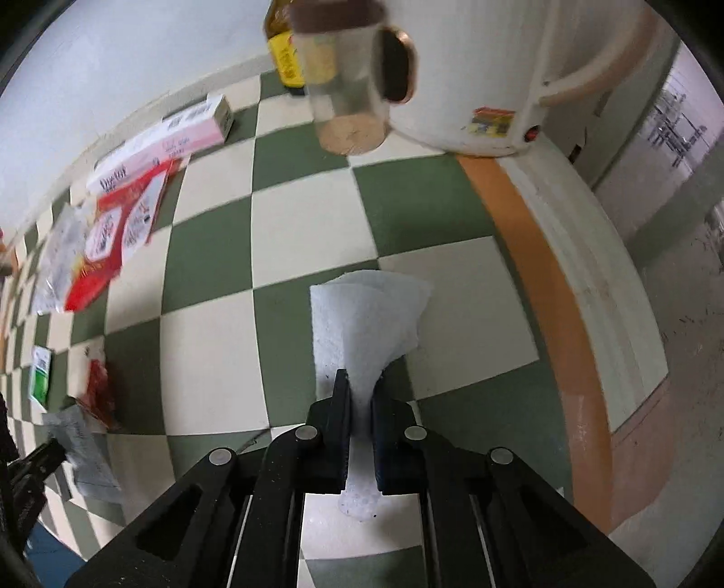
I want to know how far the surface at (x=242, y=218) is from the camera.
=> 164 millimeters
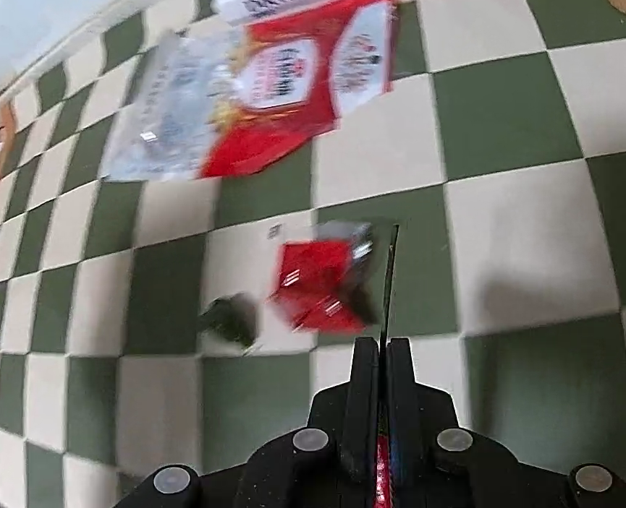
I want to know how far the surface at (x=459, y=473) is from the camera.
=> 70 millimeters
